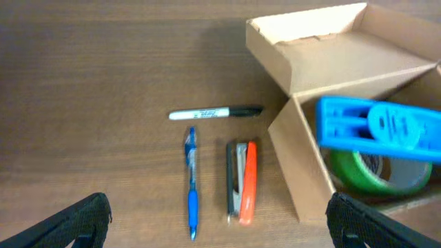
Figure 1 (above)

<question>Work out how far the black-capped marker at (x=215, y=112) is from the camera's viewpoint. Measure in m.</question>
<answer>0.328</answer>
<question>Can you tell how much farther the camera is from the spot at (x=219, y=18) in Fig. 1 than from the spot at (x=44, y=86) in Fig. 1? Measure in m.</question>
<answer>0.068</answer>
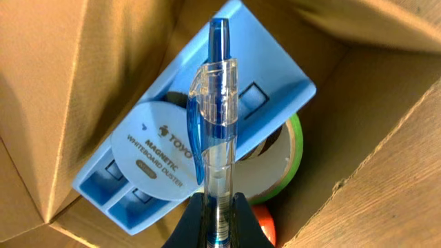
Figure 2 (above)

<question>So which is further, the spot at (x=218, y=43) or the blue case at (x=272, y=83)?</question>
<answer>blue case at (x=272, y=83)</answer>
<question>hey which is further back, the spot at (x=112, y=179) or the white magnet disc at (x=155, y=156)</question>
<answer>spot at (x=112, y=179)</answer>
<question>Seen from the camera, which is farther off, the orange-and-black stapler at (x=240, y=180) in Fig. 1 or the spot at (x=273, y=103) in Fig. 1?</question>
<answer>spot at (x=273, y=103) in Fig. 1</answer>
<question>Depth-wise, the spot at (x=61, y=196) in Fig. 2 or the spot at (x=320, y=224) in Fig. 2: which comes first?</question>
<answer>spot at (x=61, y=196) in Fig. 2</answer>
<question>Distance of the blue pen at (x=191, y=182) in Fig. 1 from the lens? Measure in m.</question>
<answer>0.291</answer>
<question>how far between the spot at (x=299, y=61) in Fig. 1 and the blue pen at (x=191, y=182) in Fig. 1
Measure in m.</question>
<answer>0.215</answer>
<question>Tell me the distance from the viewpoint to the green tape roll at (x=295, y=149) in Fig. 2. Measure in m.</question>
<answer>0.122</answer>
